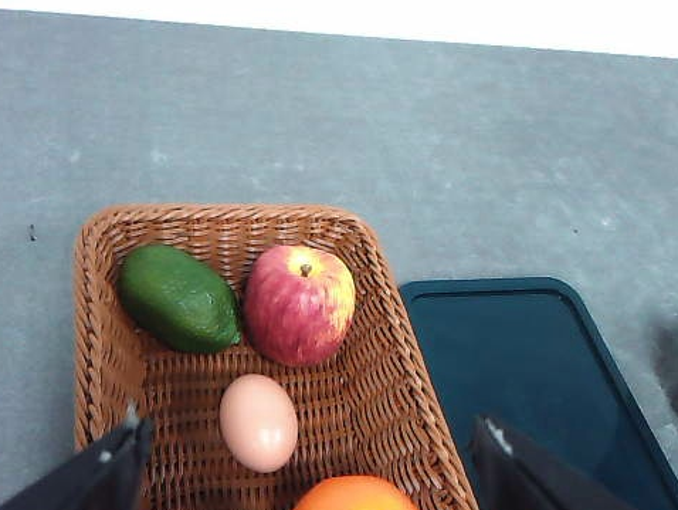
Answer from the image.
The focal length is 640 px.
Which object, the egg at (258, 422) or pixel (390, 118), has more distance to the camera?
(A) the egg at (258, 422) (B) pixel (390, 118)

(B)

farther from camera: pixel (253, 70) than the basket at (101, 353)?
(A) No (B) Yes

(B)

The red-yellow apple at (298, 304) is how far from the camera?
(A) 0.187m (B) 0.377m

(B)

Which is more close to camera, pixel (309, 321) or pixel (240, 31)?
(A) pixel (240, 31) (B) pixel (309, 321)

(B)

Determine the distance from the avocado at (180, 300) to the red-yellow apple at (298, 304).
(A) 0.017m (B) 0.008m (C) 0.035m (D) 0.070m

(D)

